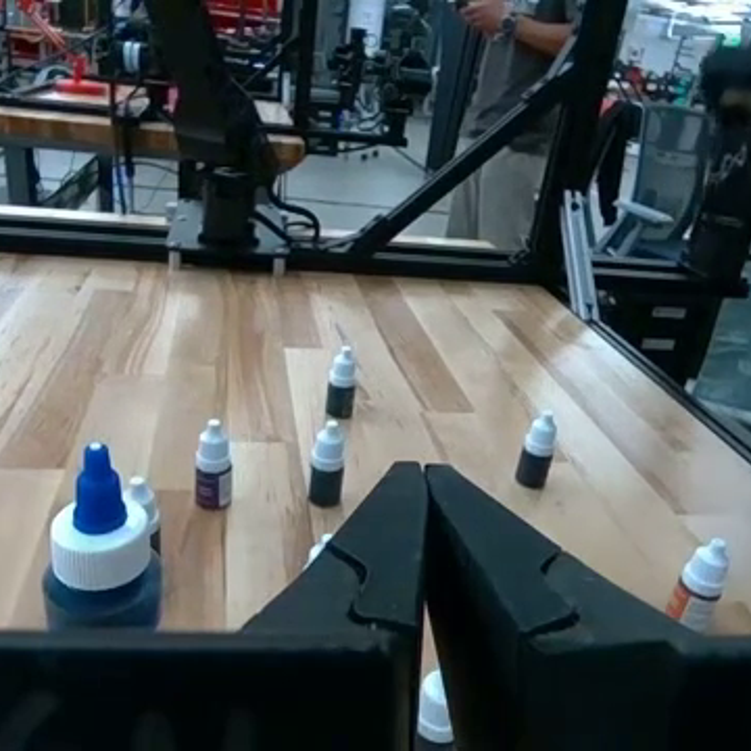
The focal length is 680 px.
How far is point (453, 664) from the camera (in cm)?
8.4
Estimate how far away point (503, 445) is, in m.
0.457
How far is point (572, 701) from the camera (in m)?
0.052
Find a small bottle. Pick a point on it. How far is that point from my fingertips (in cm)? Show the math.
Where the fingertips would meet: pixel (433, 501), depth ~ 11.0 cm
Small bottle: pixel (103, 574), depth ~ 19.2 cm
Ahead = object depth - fingertip depth = 19.2 - 11.0 = 8.2 cm
Right of the fingertips ~ -8.6 cm
Down from the fingertips ~ 3.6 cm
Distance = sqrt(ahead**2 + right**2 + down**2) = sqrt(8.2**2 + (-8.6)**2 + 3.6**2) = 12.4 cm
